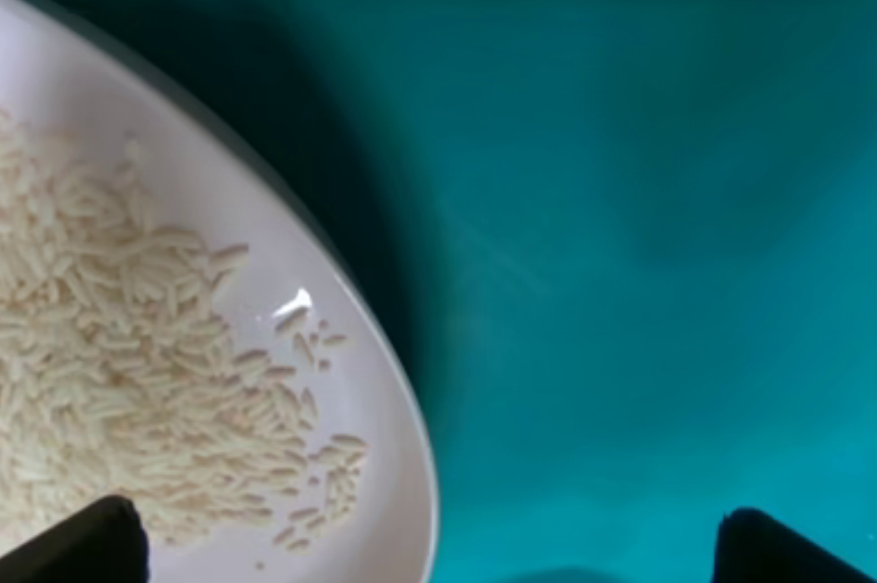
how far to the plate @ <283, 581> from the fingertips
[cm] 8.0 centimeters
